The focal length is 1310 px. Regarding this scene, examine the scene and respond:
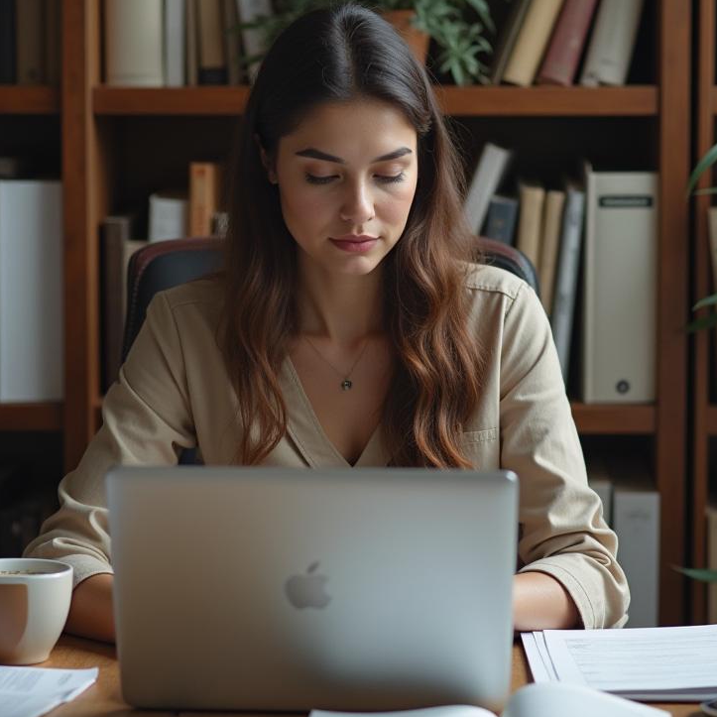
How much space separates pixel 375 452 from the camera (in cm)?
161

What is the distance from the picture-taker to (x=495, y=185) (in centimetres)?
232

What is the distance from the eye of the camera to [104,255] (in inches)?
91.8

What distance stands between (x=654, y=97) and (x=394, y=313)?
2.65 feet

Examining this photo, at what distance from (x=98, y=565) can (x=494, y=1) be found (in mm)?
1528

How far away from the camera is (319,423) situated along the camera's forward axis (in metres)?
1.64

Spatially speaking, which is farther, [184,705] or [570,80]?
[570,80]

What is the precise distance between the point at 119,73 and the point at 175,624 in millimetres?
1497

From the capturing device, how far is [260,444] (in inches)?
64.0

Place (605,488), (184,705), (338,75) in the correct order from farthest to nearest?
(605,488) > (338,75) > (184,705)

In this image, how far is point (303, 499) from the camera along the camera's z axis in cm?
97

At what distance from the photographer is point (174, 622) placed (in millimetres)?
1010

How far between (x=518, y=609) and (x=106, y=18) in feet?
4.80

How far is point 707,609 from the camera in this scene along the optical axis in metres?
2.32

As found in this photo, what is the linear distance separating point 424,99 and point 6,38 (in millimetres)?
1049

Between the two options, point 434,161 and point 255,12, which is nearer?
point 434,161

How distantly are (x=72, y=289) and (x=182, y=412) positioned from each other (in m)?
0.71

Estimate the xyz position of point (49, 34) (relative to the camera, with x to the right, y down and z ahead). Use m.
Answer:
(-0.55, -0.58, 2.32)

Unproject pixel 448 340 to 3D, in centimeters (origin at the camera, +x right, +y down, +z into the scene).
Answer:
(11, -2, 163)

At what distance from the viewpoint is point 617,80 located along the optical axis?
2.27 metres

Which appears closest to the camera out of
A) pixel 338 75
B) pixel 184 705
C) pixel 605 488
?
pixel 184 705

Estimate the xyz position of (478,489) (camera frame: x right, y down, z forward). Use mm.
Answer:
(87, 95, 947)

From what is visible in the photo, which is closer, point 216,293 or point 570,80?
point 216,293
